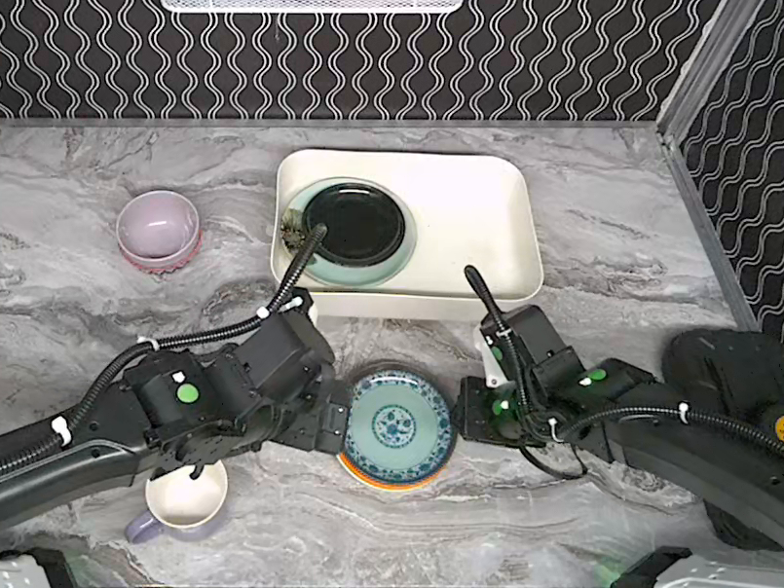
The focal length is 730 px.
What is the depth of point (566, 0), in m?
1.088
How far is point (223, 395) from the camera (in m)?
0.580
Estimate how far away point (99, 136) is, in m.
1.206
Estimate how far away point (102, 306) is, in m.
1.008
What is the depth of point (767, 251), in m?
1.024
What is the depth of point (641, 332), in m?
0.990
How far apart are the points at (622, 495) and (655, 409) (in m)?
0.335
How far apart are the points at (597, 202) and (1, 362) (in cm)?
90.3
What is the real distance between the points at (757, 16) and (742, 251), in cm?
34.5
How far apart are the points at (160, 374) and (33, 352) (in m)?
0.498
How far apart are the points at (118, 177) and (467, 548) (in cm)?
72.0
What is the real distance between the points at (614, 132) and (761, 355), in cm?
44.5
